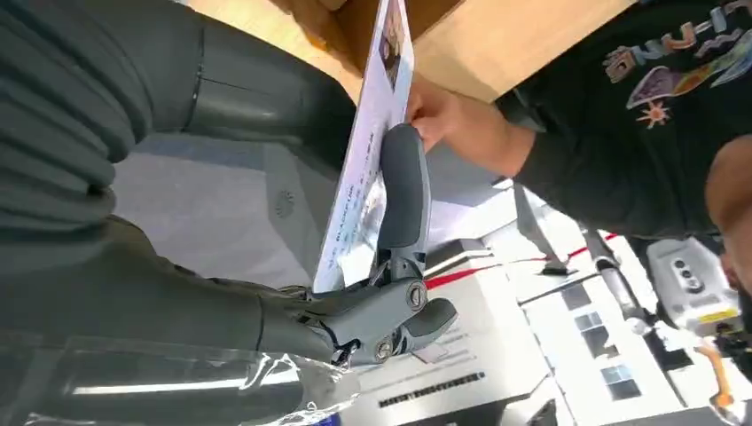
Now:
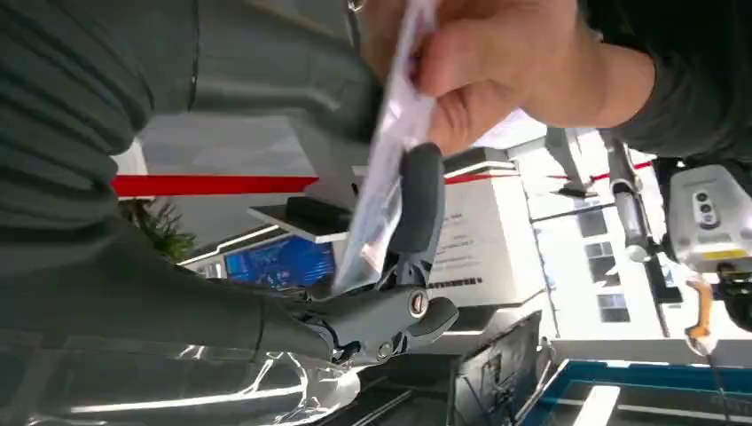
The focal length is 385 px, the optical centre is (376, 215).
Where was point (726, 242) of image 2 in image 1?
[716, 304]
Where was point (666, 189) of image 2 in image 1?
[645, 261]
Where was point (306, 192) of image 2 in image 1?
hidden
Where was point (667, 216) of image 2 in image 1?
[654, 286]
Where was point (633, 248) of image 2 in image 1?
[632, 321]
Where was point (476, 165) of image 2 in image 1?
[456, 256]
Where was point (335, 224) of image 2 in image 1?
hidden
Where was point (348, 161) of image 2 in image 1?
hidden
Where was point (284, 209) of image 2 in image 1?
hidden
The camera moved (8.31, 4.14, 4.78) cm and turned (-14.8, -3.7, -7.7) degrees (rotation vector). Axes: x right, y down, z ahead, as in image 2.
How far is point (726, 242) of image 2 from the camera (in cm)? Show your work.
Same point in image 1: (716, 304)
Lens distortion: small
Without the rotation = (716, 304) rotated by (14.8, 3.7, 7.7) degrees = (738, 252)
Parallax in x = 738 − 726 = 12 px
Pixels from centre = 738 − 376 = 362 px
Depth = (focal length × move right − pixels from centre × move ahead) ÷ parallax = (385 × 8.31 − 362 × 4.78) ÷ 12 = (3199.35 − 1730.36) ÷ 12 = 1468.99 ÷ 12 = 122.4 cm
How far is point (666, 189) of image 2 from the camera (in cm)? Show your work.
Same point in image 1: (645, 261)
Lens distortion: small
Without the rotation = (645, 261) rotated by (14.8, 3.7, 7.7) degrees = (679, 200)
Parallax in x = 679 − 666 = 13 px
Pixels from centre = 679 − 376 = 303 px
Depth = (focal length × move right − pixels from centre × move ahead) ÷ parallax = (385 × 8.31 − 303 × 4.78) ÷ 13 = (3199.35 − 1448.34) ÷ 13 = 1751.01 ÷ 13 = 134.7 cm
